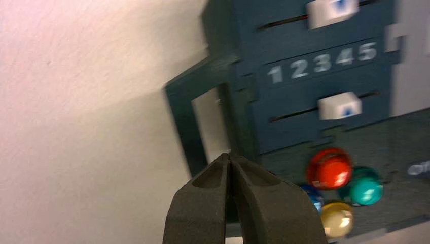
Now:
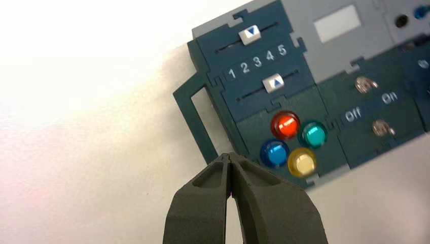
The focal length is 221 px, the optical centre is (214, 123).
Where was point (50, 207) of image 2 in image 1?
out of view
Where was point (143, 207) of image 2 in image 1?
[40, 84]
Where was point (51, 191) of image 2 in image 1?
out of view
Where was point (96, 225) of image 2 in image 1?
out of view
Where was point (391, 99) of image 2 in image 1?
out of view
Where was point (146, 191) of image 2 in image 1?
[47, 58]
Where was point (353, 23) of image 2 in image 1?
out of view
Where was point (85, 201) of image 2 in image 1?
out of view
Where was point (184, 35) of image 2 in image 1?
out of view
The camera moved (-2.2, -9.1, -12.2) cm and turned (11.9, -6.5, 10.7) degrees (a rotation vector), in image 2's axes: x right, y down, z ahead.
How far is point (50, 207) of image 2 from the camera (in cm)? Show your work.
Same point in image 1: out of view, so can't triangulate
Depth by eye: about 31.4 cm
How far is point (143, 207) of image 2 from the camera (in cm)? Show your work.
Same point in image 1: (40, 84)
Lens distortion: small
With the camera's turn undone = (40, 84) rotated by (-11.9, 6.5, -10.7) degrees = (78, 159)
Parallax in x = 78 - 143 = -65 px
Pixels from centre = 78 - 214 = -136 px
Depth = (focal length * move right - pixels from centre * move ahead) / parallax = (221 * (-2.2) - (-136) * (-12.2)) / (-65) = (-486.2 - 1659.2) / (-65) = -2145.4 / (-65) = 33.0 cm
